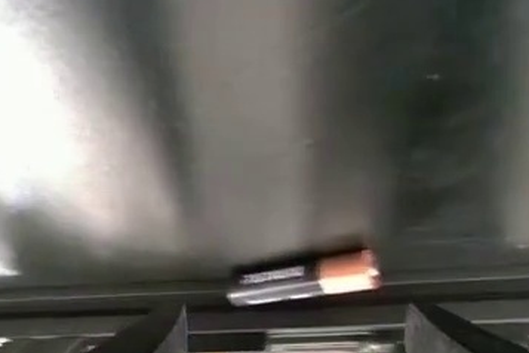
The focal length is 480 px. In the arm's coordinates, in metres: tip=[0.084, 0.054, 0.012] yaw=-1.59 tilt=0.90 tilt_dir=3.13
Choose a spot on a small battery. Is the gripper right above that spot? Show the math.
Small battery: pixel (337, 275)
Going straight down, the gripper lands at: (287, 225)
Error right in the picture ≈ 0.014 m
Error up in the picture ≈ -0.016 m
Picture right, in the arm's axes = (cos(yaw), sin(yaw)) = (cos(-1.59), sin(-1.59)) = (-0.019, -1.000)
Picture up, in the arm's axes = (-sin(yaw), cos(yaw)) = (1.000, -0.019)
Move = error right · picture right + error up · picture up = 0.014 · (-0.019, -1.000) + (-0.016) · (1.000, -0.019) = (-0.016, -0.014) m
Target = tip + move = (0.084, 0.054) + (-0.016, -0.014) = (0.068, 0.040) m
Distance to move = √((-0.016)² + (-0.014)²) = 0.021 m
Lined up (within 0.02 m)? 0.021 ≥ 0.02, so no
